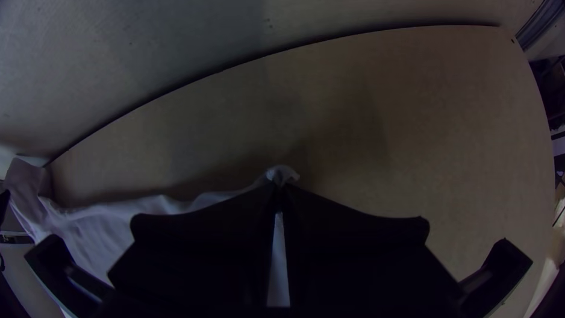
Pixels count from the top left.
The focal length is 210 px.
distance camera point x=406, y=22
A) 2.3 inches
B) 4.8 inches
C) 9.9 inches
D) 20.8 inches
-> B
What depth would a depth sensor at the camera report for point x=280, y=46?
A) 3.3 inches
B) 2.0 inches
C) 5.5 inches
-> C
What depth would a depth sensor at the camera report for point x=409, y=191?
A) 4.3 inches
B) 8.9 inches
C) 1.0 inches
D) 2.0 inches
-> A
camera to point x=227, y=52 distance pls
A) 5.3 inches
B) 11.6 inches
-> A
